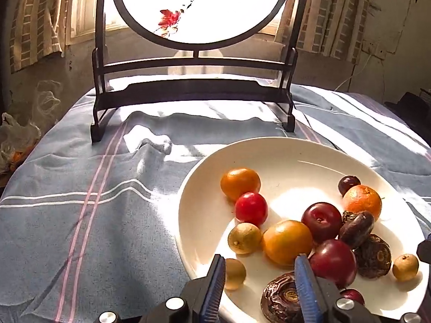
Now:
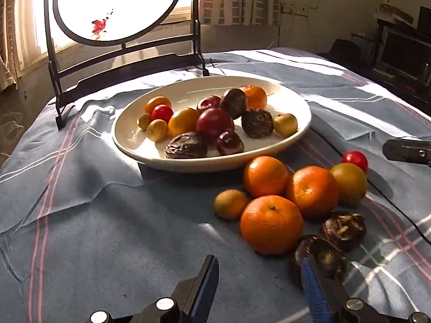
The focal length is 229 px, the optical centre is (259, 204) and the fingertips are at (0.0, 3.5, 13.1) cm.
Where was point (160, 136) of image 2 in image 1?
[249, 250]
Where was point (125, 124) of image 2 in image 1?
[192, 200]
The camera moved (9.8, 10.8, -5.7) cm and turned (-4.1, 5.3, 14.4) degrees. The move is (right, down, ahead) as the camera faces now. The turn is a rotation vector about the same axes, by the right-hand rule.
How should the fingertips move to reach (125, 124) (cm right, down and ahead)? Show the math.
In image 1: (192, 200)
Lens distortion: too large to triangulate
Estimated depth ≈ 25.0 cm
Right of the camera ≈ -17.6 cm
Down from the camera ≈ -10.6 cm
Offset = (right, down, depth) - fingertips = (-17.6, -10.6, 25.0) - (0.0, 3.5, 13.1) = (-17.6, -14.1, 11.9) cm
Would the fingertips close on that exact spot? no
